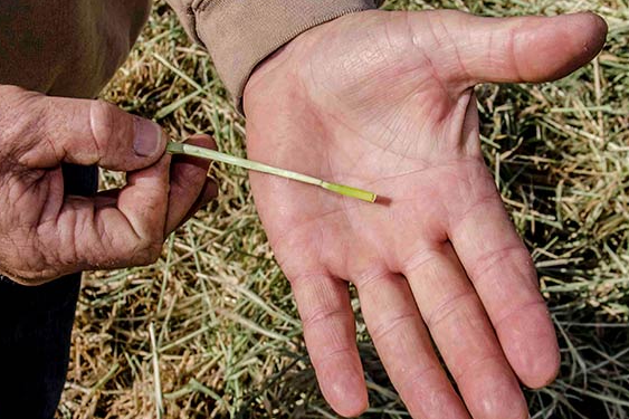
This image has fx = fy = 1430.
- how far the green grass blade seen at (267,170) from the jacket cuff seen at (279,6)
- Approximately 74 millimetres
- The green grass blade seen at (267,170) — depth?
- Approximately 653 millimetres
- Straight-line distance, the spot at (387,291) to the spot at (367,264)?
- Approximately 16 millimetres
- From the camera, how far is the spot at (367,264)?
- Approximately 644 millimetres
- Quick one: depth of the jacket cuff seen at (279,6)?
- Approximately 647 millimetres
- Estimate how far from the lens the spot at (261,73) is.
- Approximately 665 millimetres
- Between the spot at (381,188) and the spot at (261,73), how far is it?
- Approximately 77 millimetres
- What's the camera's distance to the spot at (381,188)?
- Approximately 651 millimetres
